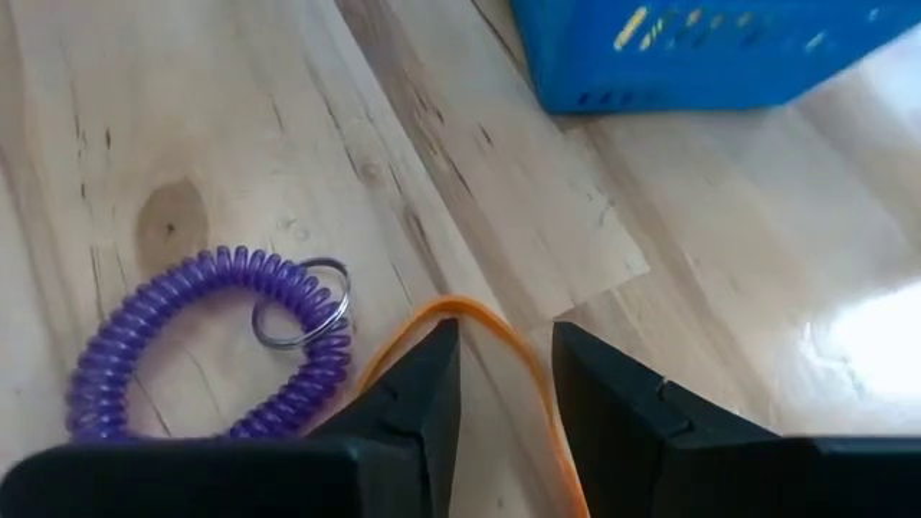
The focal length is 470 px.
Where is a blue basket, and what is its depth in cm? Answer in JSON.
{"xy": [625, 56], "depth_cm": 11.6}
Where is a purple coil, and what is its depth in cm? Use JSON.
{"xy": [219, 271], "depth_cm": 9.2}
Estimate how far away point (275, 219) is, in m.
0.103
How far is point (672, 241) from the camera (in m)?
0.124
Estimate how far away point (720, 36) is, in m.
0.113
